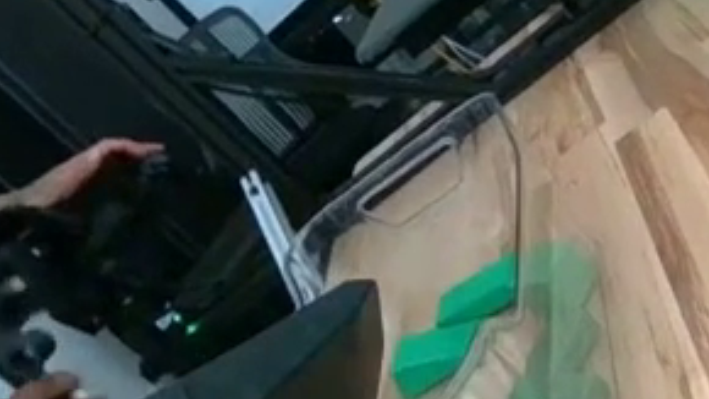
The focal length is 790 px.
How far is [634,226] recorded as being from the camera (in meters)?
0.44

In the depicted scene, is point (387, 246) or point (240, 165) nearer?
point (387, 246)

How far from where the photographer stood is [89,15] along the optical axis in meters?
0.76

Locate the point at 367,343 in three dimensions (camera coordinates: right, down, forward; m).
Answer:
(0.002, 0.018, 0.100)

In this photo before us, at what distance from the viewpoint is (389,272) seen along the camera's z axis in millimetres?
673

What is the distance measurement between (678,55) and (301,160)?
418mm

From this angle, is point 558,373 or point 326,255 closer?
point 558,373

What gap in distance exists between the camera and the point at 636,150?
499mm

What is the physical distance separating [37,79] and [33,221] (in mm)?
2116

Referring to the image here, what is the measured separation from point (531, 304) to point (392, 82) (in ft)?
1.18

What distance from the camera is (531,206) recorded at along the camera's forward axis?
558 millimetres

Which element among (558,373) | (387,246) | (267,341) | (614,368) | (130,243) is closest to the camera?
(267,341)

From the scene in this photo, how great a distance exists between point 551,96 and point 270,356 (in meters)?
0.64

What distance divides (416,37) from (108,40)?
537 millimetres

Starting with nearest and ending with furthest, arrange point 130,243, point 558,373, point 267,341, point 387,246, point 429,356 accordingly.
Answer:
1. point 267,341
2. point 558,373
3. point 429,356
4. point 387,246
5. point 130,243

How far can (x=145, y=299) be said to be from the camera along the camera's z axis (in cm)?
97.9

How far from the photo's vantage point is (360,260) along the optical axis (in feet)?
2.47

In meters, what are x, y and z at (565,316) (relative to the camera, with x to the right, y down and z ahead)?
(0.116, 0.065, 0.427)

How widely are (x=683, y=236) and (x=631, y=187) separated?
8.2cm

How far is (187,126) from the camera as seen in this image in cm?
80.6

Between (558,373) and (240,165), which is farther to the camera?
(240,165)

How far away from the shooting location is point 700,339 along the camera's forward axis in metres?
0.33

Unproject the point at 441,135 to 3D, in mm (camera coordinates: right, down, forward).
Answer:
(89, -64, 800)
